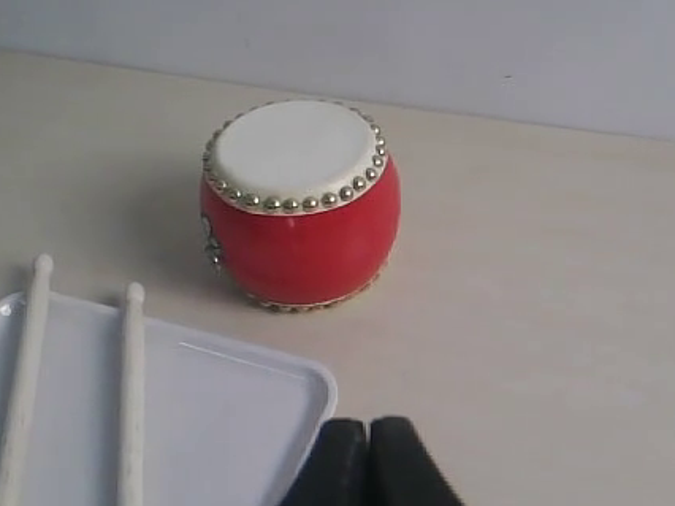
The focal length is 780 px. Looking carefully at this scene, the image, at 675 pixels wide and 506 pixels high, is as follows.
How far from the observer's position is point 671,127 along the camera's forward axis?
2.131ft

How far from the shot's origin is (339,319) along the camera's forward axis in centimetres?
53.4

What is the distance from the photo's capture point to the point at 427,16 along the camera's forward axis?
0.654 m

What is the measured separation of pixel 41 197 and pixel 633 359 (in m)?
0.471

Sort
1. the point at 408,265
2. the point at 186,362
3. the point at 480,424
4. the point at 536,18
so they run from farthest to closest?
1. the point at 536,18
2. the point at 408,265
3. the point at 186,362
4. the point at 480,424

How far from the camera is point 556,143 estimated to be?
0.668 metres

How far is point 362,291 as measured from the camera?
21.74 inches

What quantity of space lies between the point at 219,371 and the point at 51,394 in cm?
10.6

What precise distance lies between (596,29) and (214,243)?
0.344 metres

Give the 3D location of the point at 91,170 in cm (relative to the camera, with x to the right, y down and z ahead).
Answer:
(-20.9, -7.0, 67.4)

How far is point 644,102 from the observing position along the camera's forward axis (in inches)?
25.26

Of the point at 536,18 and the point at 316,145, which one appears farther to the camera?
the point at 536,18

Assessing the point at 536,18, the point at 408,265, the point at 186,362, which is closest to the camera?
the point at 186,362

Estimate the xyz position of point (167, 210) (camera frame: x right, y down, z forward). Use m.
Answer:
(-0.136, -0.034, 0.630)

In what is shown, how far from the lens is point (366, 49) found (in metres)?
0.698

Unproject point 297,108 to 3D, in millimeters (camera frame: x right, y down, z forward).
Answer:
(-27, -98, 535)

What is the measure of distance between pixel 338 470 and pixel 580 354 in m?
0.434

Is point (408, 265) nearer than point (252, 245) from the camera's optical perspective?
No

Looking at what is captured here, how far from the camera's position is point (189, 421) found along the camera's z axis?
481 millimetres

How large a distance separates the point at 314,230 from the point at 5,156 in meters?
0.357

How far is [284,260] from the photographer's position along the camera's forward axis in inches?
19.40

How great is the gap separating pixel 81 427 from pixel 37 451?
2.7 cm

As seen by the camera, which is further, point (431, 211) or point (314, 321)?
point (431, 211)
